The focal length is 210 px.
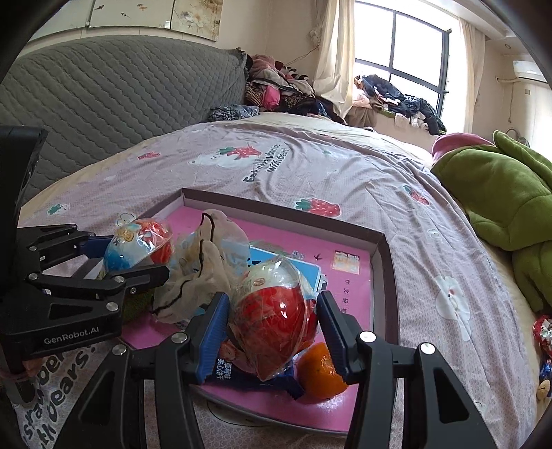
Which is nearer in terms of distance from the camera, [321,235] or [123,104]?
[321,235]

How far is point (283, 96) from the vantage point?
1.515 m

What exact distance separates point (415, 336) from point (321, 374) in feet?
0.395

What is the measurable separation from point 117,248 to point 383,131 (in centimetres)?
279.4

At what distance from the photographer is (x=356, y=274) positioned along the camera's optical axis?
220mm

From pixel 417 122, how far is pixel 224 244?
2.834 meters

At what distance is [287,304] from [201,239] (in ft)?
0.329

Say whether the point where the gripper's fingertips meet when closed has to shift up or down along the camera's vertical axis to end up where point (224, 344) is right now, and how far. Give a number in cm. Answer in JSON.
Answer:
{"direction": "down", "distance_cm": 3.1}

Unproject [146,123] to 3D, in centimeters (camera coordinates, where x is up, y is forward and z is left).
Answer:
(51.6, 69.7, 56.0)

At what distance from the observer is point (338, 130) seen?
104.3 centimetres

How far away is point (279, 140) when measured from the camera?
2.055ft

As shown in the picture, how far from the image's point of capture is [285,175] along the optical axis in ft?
1.361

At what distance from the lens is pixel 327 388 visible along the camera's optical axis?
0.107 meters

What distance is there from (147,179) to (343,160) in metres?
0.485

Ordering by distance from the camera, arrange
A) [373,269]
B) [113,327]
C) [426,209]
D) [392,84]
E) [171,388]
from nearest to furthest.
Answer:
1. [171,388]
2. [113,327]
3. [373,269]
4. [426,209]
5. [392,84]

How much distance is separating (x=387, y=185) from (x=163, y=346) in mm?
497

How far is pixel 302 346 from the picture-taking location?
9.6 centimetres

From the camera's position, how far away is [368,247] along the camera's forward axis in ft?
0.818

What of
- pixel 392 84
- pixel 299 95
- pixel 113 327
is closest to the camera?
pixel 113 327

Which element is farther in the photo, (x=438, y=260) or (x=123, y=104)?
(x=123, y=104)

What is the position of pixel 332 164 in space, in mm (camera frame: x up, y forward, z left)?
(193, 489, -146)

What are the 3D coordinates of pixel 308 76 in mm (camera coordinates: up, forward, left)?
(1893, 1869, -397)

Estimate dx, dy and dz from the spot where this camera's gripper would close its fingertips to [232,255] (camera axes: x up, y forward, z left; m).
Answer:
(0.026, 0.032, 0.033)

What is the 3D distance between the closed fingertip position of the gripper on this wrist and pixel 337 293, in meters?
0.095

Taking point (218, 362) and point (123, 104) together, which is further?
point (123, 104)

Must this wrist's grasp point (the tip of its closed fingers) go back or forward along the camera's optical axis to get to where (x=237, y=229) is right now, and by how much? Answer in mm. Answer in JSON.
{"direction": "forward", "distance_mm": 45}

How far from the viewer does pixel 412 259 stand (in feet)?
0.813
